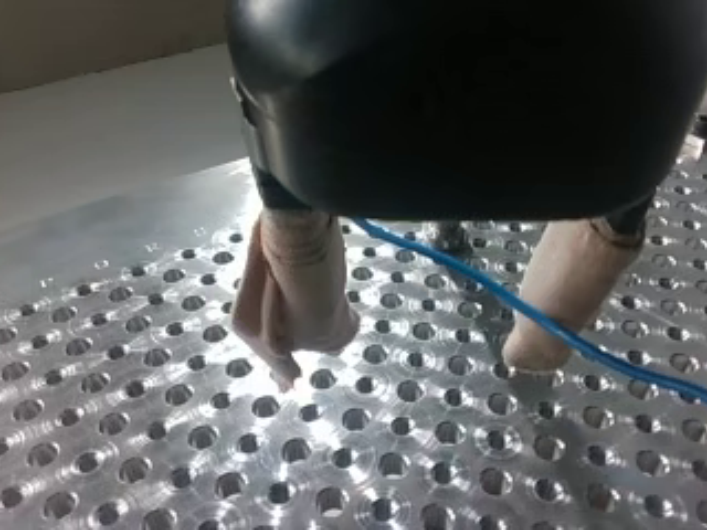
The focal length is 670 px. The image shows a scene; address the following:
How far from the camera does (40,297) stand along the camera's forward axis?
0.843 ft

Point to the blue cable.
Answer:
(641, 374)

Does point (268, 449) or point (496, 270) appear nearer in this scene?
point (268, 449)

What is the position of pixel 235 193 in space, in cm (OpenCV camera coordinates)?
(-5.4, -3.3, 31.1)

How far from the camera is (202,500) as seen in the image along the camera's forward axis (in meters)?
0.182

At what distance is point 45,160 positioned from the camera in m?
1.859

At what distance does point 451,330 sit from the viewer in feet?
0.757

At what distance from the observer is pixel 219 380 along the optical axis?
218mm

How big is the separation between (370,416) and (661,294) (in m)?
0.119

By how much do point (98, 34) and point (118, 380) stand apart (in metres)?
2.320

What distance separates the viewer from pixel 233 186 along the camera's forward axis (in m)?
0.316

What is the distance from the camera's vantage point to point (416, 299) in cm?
24.6

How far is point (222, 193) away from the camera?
1.023 ft

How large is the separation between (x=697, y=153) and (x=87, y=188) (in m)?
1.638

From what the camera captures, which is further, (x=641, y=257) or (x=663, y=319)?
(x=641, y=257)

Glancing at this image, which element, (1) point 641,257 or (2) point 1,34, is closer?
(1) point 641,257

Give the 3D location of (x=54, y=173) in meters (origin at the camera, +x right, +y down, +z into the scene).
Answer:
(-0.767, -0.234, 1.798)

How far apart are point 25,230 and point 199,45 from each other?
2.356 metres
